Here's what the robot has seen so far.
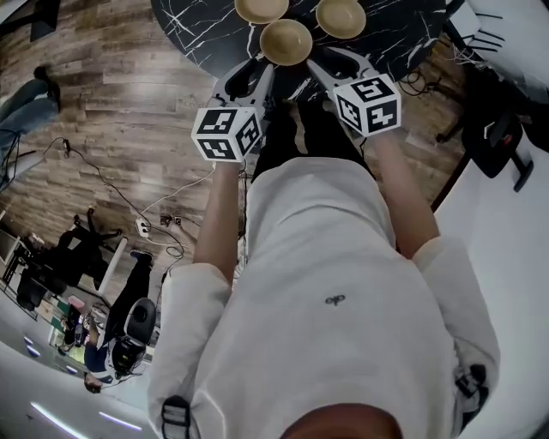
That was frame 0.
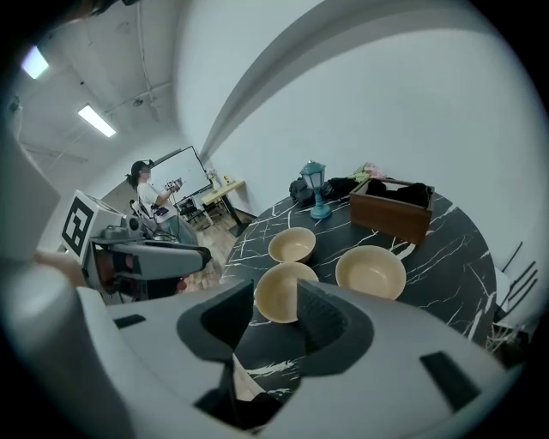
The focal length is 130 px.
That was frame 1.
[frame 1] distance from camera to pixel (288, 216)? 511 mm.
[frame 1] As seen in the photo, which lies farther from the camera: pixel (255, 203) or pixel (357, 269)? Pixel (255, 203).
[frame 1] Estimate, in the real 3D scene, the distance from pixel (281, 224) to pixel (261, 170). 923 mm.
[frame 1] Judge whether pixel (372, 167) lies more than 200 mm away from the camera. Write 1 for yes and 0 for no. 1
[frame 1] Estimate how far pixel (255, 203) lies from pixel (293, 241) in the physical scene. 1533 mm.
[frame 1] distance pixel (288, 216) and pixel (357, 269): 332 mm.
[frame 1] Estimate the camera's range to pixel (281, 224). 481 mm.
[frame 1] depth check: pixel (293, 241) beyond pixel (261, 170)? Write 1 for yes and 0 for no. 0
